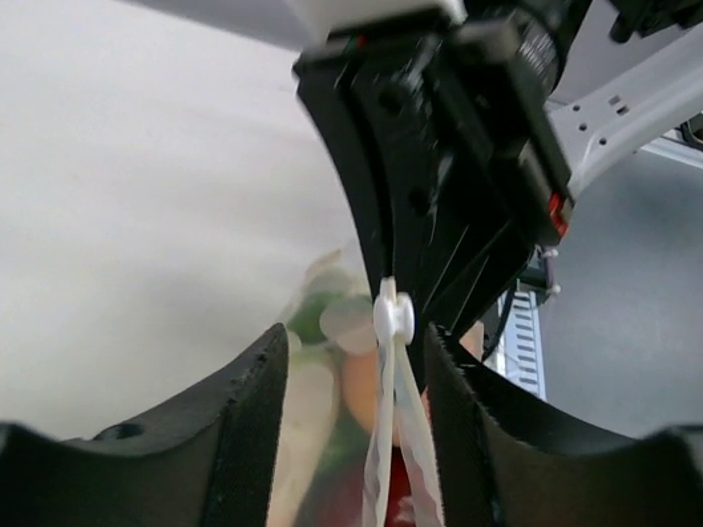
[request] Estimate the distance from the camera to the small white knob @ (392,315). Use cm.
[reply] 18.0 cm
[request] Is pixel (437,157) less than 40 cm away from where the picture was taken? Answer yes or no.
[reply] yes
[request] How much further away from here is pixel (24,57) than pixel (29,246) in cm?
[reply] 9.3 cm
